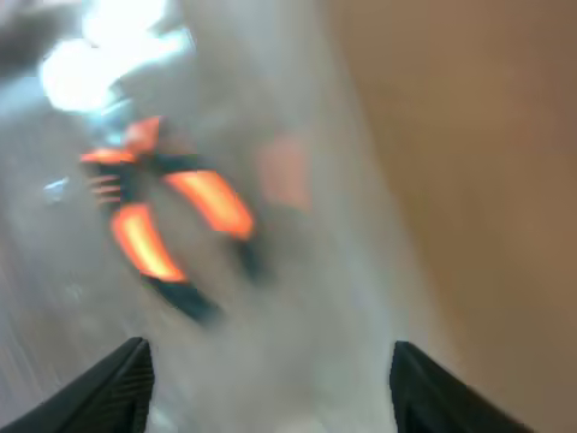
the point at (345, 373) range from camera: 22.1cm
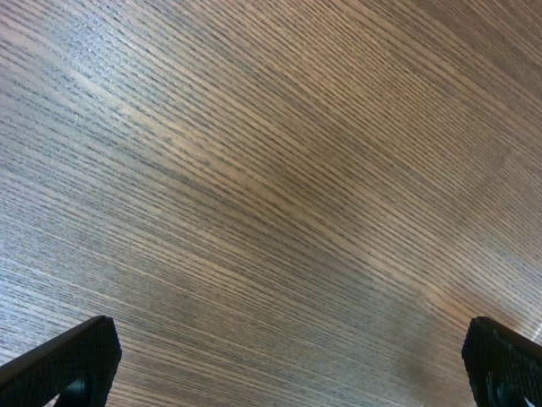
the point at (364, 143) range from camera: 17.8cm
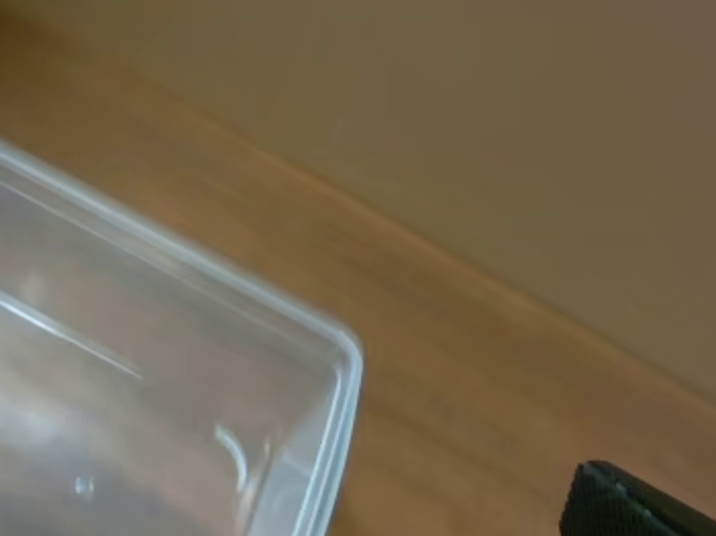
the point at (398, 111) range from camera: 60.6cm
